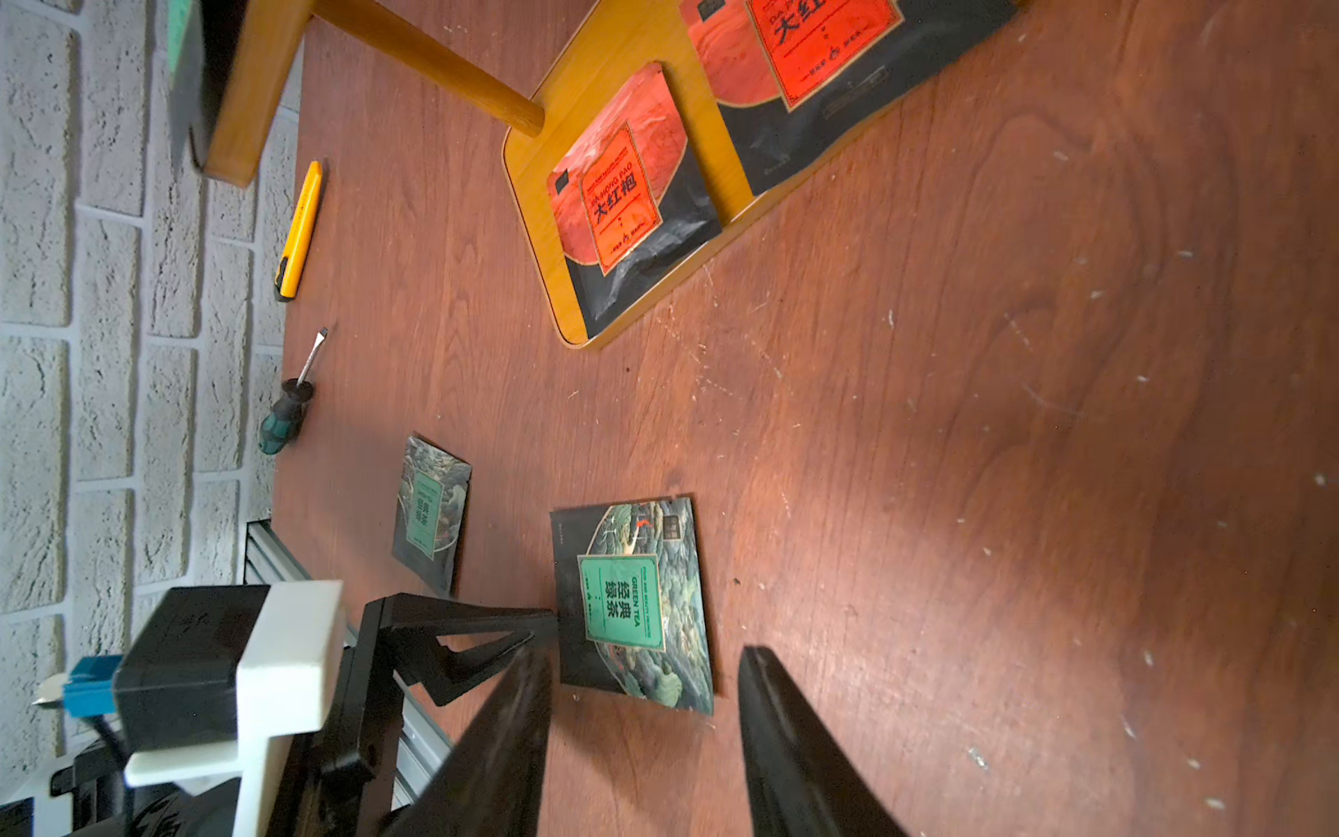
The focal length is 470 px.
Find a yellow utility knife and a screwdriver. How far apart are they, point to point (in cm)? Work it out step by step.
Yellow utility knife: at (304, 216), depth ~ 47.5 cm
Screwdriver: at (281, 425), depth ~ 48.7 cm
Difference across the image ~ 20.0 cm
Depth difference = 48.7 - 47.5 = 1.2 cm
Straight-line distance = sqrt(difference across the image**2 + depth difference**2) = sqrt(20.0**2 + 1.2**2) = 20.0 cm
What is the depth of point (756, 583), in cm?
18.2
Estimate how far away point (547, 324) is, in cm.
25.7
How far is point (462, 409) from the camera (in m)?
0.306
